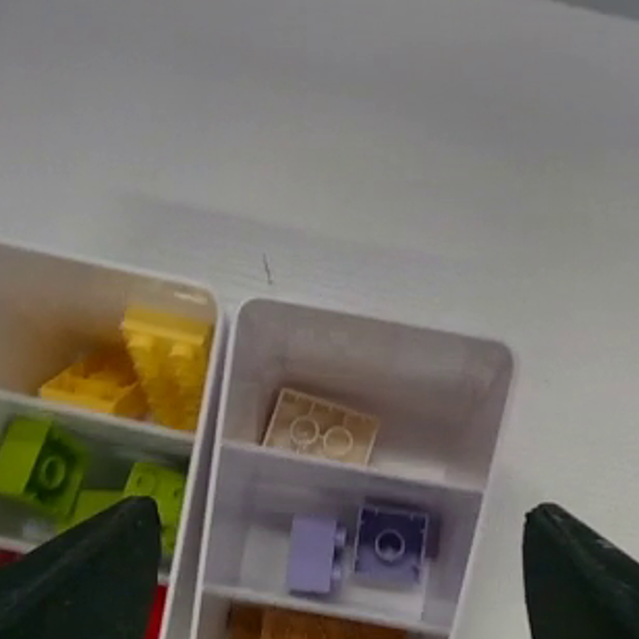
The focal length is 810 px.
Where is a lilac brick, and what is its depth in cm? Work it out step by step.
Location: (316, 536)
Edges: (289, 553), (340, 558)
Span in pixels = √((340 − 289)² + (558 − 553)²) = 51 px
Real span ≈ 2.3 cm
Depth = focal length × real span ÷ span in pixels = 810 × 2.3 ÷ 51 = 36.5 cm
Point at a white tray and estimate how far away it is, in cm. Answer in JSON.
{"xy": [436, 386], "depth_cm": 32.5}
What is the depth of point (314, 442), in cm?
38.0
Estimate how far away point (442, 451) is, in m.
0.390
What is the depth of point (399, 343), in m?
0.284
